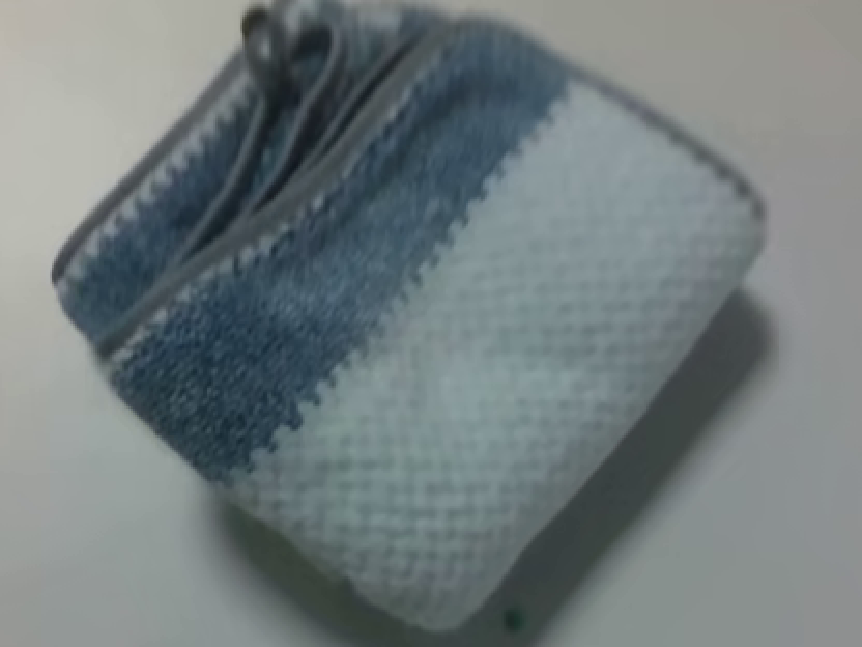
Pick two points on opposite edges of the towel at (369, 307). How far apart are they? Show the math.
Physical size ≈ 17.6 cm
Edges: (224, 493), (565, 60)
Apparent size = √((565 - 224)² + (493 - 60)²) = 551 px
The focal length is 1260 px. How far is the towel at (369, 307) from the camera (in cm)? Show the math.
Depth = focal length · physical size / apparent size = 1260 · 17.6 / 551 = 40.2 cm
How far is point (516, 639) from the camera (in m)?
0.435
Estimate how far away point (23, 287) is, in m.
0.458
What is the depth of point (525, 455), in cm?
38.2
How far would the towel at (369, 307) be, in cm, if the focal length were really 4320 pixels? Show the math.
Depth = focal length · physical size / apparent size = 4320 · 17.6 / 551 = 138.0 cm
